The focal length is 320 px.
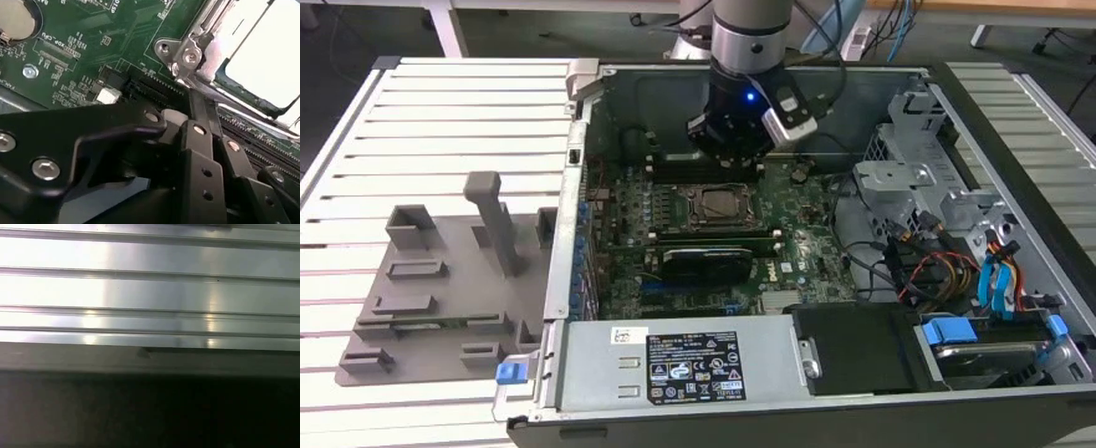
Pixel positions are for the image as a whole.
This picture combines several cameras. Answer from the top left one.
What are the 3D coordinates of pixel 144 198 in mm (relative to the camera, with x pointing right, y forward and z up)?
(-1, 82, -23)

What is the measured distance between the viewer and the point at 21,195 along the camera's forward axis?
0.066 meters

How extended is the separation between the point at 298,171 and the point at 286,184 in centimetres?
8.1

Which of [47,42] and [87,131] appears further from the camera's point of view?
[47,42]

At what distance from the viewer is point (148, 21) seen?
0.493 ft

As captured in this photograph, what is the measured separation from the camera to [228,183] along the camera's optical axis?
103mm

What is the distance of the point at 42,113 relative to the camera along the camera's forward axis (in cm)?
8.8

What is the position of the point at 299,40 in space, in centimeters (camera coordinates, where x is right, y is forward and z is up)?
(6.7, 13.8, 3.2)

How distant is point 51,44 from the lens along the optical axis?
16.1 cm

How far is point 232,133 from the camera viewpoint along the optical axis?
17.2cm

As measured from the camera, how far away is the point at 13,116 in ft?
0.270

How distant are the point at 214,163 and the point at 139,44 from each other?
80mm

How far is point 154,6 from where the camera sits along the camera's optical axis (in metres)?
0.147

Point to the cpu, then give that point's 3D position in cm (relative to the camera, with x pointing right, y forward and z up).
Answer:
(291, 47), at (6.5, 14.0, 3.0)

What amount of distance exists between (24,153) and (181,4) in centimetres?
10.2

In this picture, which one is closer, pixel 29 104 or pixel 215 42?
pixel 215 42

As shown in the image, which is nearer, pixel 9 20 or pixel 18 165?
pixel 18 165

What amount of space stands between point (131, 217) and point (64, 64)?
0.111 metres
